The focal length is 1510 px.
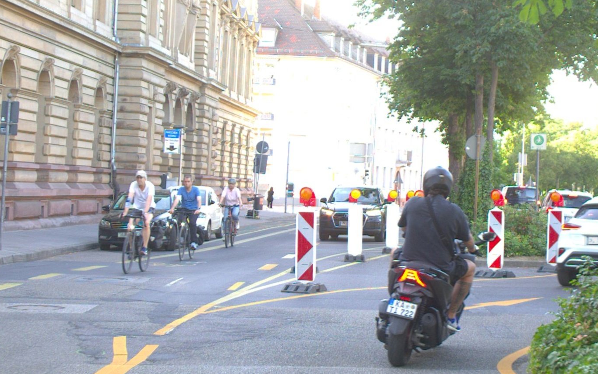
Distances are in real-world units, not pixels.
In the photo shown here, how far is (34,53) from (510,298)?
19.5m

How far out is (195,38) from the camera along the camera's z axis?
58.8 meters

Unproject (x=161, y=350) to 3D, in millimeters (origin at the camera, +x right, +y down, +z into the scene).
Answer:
(-1267, 1485, 13774)

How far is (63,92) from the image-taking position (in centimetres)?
4118

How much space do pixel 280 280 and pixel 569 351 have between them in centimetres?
1317

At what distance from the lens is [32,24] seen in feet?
123

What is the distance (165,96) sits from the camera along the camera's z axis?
168 feet

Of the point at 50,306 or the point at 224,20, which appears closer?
the point at 50,306

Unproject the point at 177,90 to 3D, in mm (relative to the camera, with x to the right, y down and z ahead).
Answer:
(-4304, -3401, 53160)

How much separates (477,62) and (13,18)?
11286 mm

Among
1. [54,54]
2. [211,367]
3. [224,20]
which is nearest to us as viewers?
[211,367]

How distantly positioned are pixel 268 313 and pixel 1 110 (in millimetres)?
18903

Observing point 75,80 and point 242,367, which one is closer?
point 242,367

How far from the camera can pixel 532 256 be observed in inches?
1236

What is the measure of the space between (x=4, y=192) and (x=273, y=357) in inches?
895

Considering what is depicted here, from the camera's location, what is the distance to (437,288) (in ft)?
41.1

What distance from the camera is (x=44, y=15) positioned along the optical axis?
38.1m

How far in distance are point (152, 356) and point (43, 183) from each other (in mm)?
25995

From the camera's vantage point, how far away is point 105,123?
46363mm

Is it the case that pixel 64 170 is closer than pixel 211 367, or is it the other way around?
pixel 211 367

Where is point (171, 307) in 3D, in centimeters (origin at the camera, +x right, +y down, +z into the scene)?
(-155, 145, 1815)

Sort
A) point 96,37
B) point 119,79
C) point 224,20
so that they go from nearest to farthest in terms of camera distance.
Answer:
point 96,37, point 119,79, point 224,20

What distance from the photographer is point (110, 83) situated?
4651 centimetres
